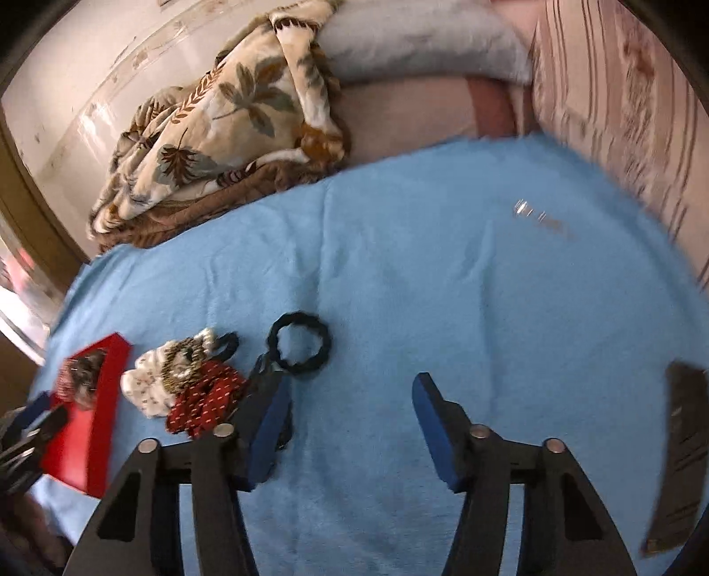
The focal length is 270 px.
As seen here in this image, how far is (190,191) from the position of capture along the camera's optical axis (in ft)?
1.39

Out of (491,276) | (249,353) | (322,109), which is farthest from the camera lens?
(322,109)

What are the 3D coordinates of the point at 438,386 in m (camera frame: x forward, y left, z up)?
(0.172, -0.060, -0.054)

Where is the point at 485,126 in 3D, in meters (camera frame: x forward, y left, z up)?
(0.379, -0.253, 0.334)

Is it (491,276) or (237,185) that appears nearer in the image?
(491,276)

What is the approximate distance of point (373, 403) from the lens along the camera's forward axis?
17.9cm

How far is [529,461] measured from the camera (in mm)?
61

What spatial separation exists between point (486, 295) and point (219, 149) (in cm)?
44.9

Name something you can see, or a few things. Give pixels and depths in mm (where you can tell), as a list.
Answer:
- small silver pin [522,208]: 249 mm
- black hair tie [299,348]

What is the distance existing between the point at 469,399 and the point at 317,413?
0.11 m

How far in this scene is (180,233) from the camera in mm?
489

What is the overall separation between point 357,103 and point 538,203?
33.2 centimetres

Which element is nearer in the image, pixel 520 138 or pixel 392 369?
pixel 392 369

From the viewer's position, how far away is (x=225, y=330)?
264 millimetres

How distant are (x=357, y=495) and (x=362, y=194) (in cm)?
34.7

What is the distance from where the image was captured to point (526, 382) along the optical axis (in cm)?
15.2

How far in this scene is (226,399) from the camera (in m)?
0.18

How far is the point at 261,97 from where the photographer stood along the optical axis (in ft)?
1.07
